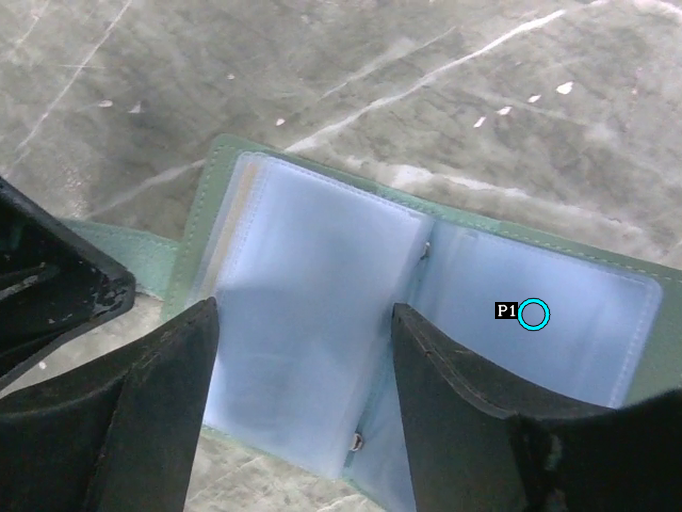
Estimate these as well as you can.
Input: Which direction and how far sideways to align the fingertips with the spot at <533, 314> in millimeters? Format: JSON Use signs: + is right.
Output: {"right_mm": 65}
